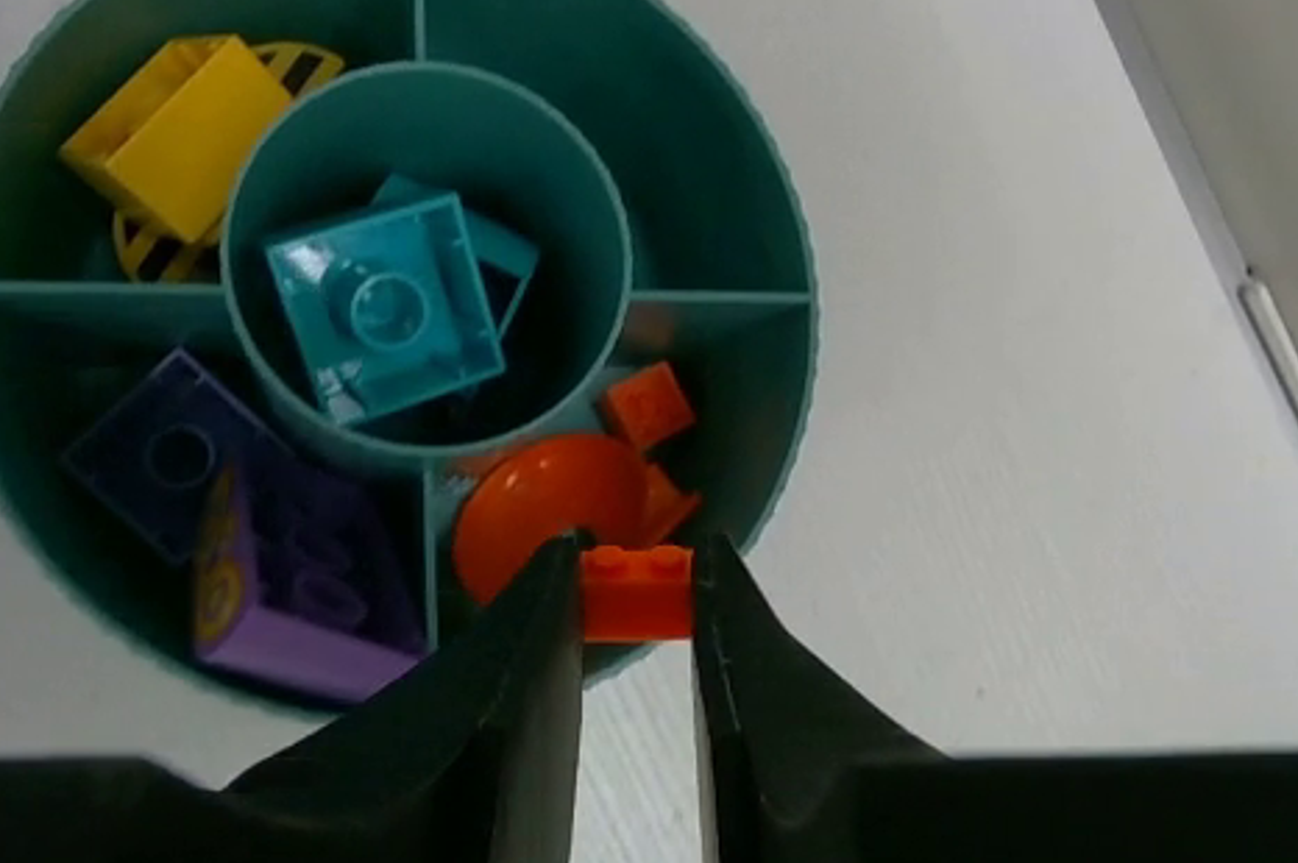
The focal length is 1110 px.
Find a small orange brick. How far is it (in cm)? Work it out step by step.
Pixel: (636, 591)
Edges: (637, 549), (637, 644)
Apparent span = 644 - 549 = 95 px
Real span ≈ 1.2 cm
Depth = focal length × real span / apparent span = 1110 × 1.2 / 95 = 14.0 cm
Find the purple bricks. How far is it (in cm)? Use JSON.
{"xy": [243, 510], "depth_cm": 18.8}
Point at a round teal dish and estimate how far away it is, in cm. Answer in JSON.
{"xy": [6, 162], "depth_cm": 18.2}
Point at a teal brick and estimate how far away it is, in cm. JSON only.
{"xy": [382, 299], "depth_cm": 18.0}
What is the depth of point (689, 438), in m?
0.26
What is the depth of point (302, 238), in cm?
16.9
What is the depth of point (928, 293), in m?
0.33
